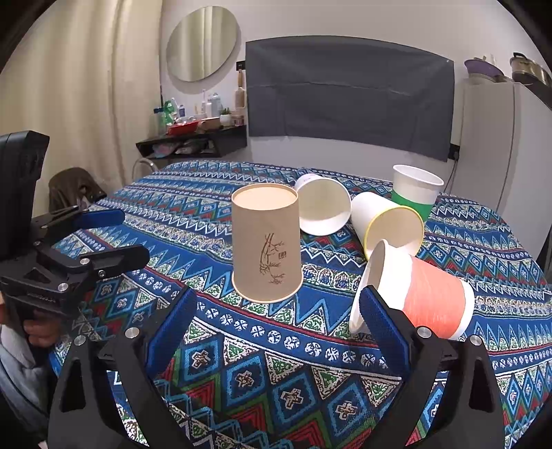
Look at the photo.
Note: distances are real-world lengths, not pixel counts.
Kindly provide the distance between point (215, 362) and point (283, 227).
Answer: About 11.1 cm apart.
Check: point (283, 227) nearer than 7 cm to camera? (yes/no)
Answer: No
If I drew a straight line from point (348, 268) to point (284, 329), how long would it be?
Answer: Approximately 9.7 cm.
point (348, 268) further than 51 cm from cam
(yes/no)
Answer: No
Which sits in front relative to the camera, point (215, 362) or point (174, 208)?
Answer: I'd say point (215, 362).
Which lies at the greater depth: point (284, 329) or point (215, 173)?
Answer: That would be point (215, 173).
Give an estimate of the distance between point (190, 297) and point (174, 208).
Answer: Estimated: 28.2 cm.
